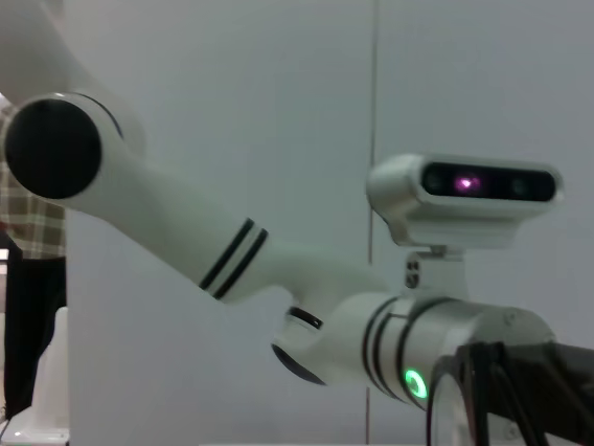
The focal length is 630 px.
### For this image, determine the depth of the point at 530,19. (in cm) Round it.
72 centimeters

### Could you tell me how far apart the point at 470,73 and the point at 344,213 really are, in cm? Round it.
22 centimeters

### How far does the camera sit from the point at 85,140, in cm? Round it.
39 centimeters

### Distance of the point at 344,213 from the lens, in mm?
757 millimeters

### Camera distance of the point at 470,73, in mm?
733 millimeters

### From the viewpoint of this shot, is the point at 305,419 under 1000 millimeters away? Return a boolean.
true

